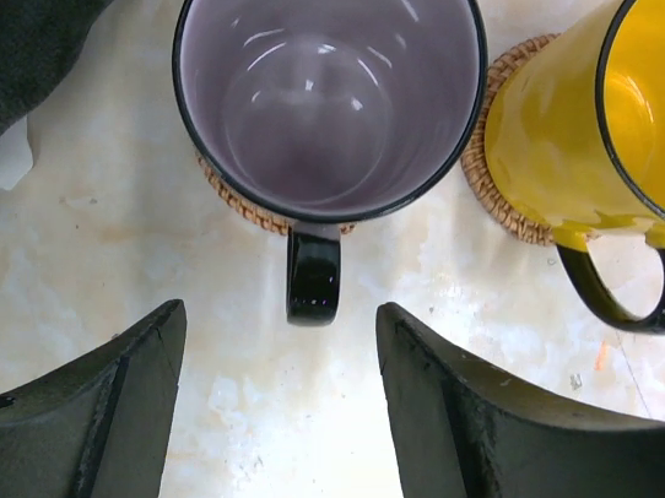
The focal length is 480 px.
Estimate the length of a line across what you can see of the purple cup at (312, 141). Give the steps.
Physical span ≈ 7.6 cm
Opposite edges: (194, 141), (466, 141)
Span in the image = 466 - 194 = 272 px
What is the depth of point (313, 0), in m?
0.17
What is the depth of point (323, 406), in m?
0.23
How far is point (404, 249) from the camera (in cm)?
23.0
